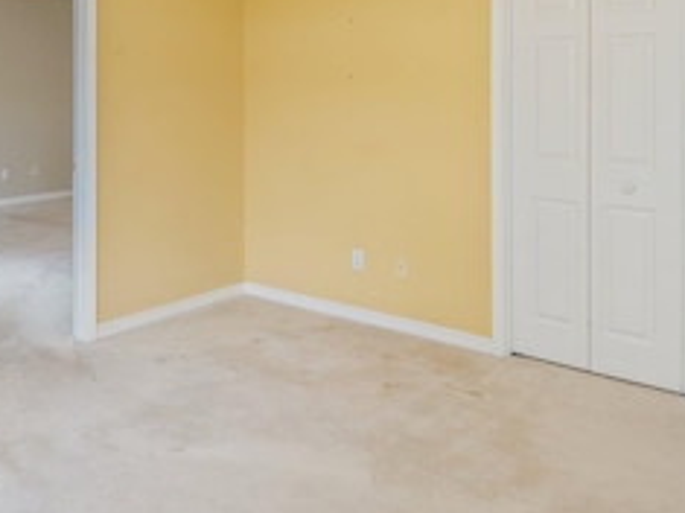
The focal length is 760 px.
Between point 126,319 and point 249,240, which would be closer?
point 126,319

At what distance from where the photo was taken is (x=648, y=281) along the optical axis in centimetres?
403

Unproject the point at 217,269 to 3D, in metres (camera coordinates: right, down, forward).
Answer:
(-0.87, 0.06, 5.13)

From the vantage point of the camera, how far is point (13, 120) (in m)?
8.50

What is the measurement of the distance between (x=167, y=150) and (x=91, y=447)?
207 cm

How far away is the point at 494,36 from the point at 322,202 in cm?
151

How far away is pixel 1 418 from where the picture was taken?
3295 millimetres

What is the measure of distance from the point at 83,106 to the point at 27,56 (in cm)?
525

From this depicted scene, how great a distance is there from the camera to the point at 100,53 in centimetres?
405

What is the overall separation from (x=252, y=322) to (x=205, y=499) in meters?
2.06

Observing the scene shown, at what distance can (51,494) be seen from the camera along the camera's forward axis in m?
2.74

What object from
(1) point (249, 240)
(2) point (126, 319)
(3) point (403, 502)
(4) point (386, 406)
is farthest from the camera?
(1) point (249, 240)

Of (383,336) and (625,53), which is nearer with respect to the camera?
(625,53)

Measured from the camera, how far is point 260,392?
376 centimetres

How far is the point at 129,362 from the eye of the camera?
4.01 metres

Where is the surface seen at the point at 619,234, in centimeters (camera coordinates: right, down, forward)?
(130, -15, 405)

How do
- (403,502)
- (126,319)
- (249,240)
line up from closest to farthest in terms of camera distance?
(403,502) < (126,319) < (249,240)

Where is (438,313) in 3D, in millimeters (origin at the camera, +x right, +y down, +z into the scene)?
(494, 278, 4619)

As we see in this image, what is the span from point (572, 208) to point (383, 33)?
1437mm

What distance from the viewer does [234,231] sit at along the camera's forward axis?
5.24m

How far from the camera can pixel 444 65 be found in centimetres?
432

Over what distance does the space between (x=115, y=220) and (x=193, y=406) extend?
1338 mm
